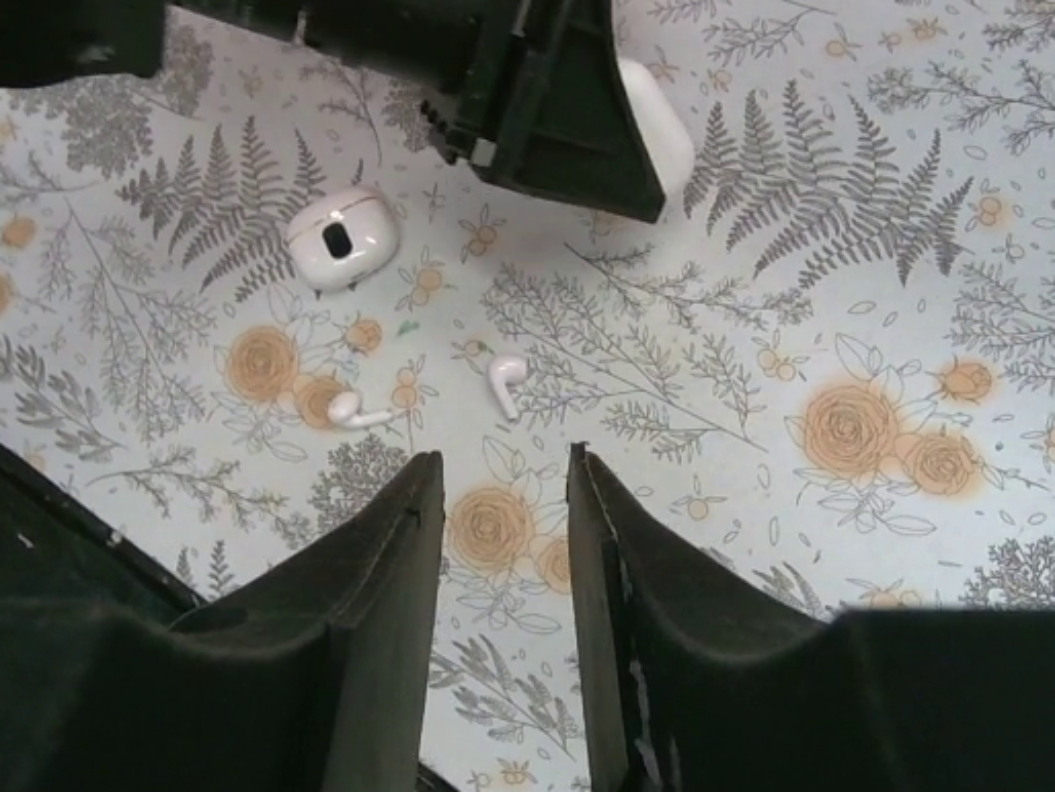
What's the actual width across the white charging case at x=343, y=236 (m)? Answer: 0.055 m
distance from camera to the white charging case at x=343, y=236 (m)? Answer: 0.397 m
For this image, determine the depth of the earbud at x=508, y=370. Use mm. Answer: 387 mm
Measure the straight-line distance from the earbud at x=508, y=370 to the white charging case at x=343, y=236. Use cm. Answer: 10.5 cm
